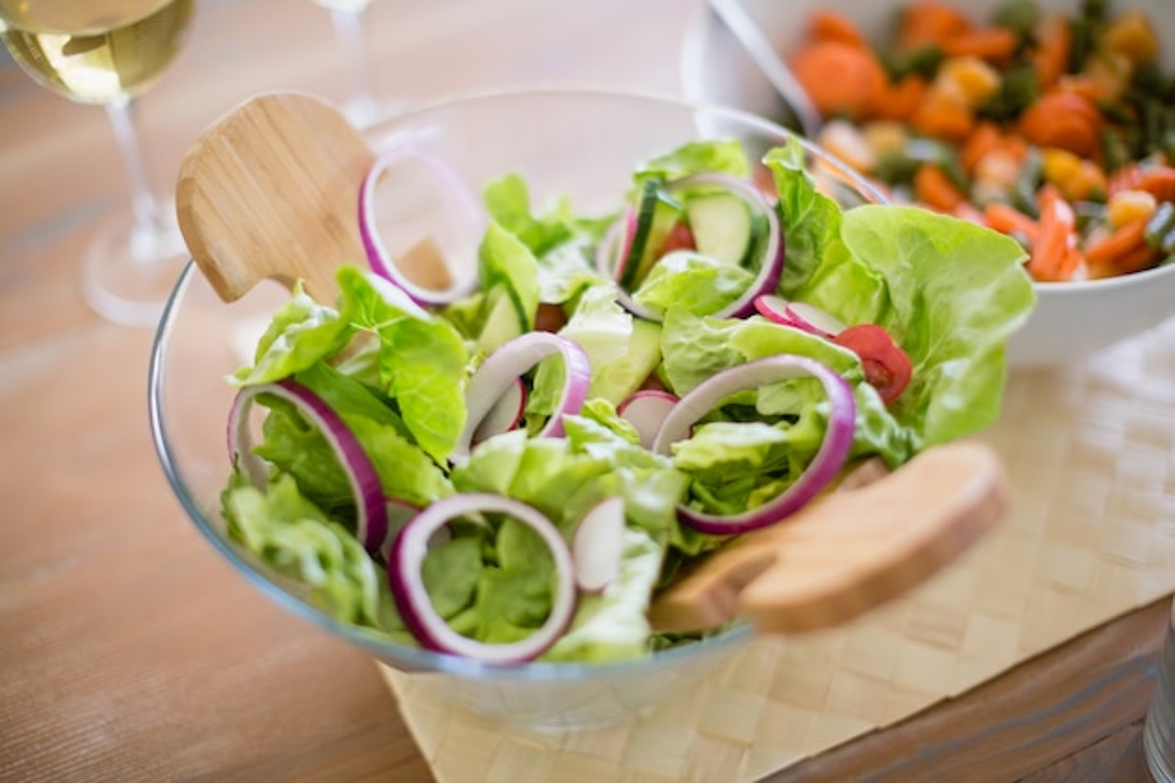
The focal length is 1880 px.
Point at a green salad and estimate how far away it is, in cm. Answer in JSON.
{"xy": [577, 383], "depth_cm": 55.8}
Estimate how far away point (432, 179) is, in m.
0.662
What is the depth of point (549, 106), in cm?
67.0
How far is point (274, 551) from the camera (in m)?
0.515
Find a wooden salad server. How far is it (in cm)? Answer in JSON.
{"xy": [845, 547], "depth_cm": 48.4}
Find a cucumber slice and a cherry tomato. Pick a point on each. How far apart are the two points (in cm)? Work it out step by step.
Cucumber slice: pixel (650, 231), depth ≈ 62.5 cm
Cherry tomato: pixel (879, 359), depth ≈ 56.7 cm
Offset across the image ≈ 8.0 cm
Depth offset = 62.5 − 56.7 = 5.8 cm
Straight-line distance = √(offset across the image² + depth offset²) = √(8.0² + 5.8²) = 9.9 cm
